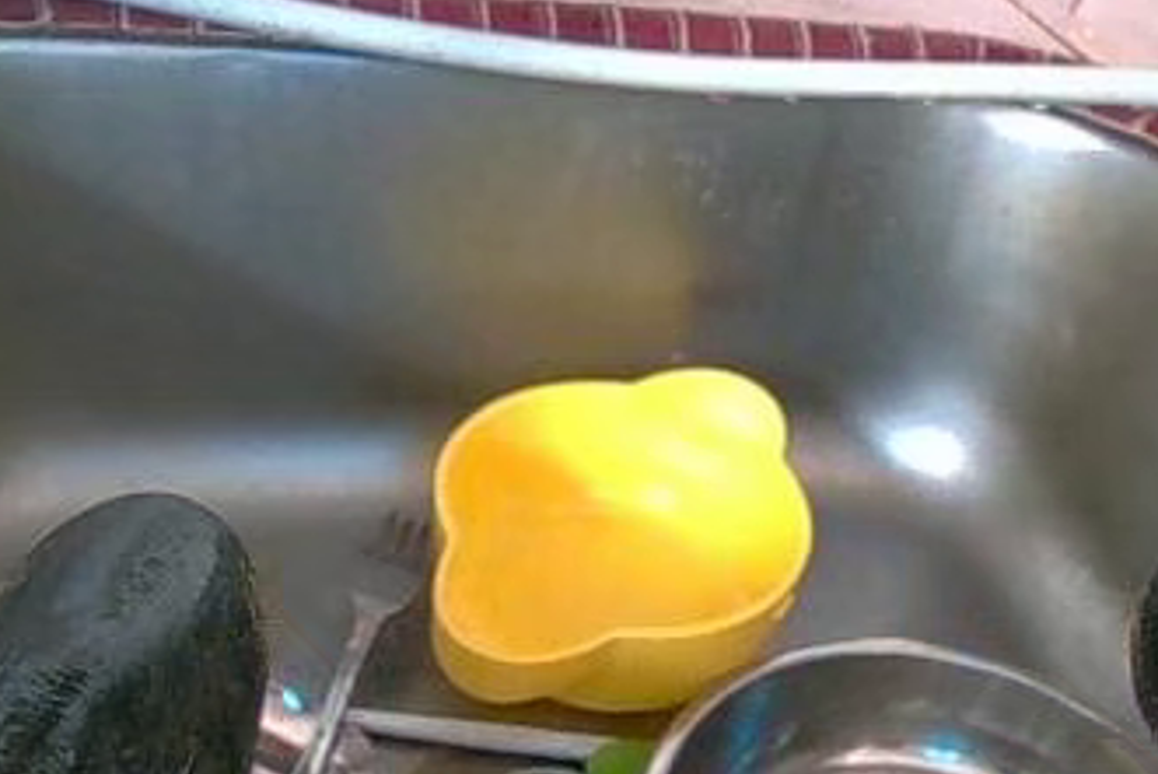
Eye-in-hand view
teleop here, will the yellow bowl fit between the pads at 9 inches open? Reply YES or NO.
YES
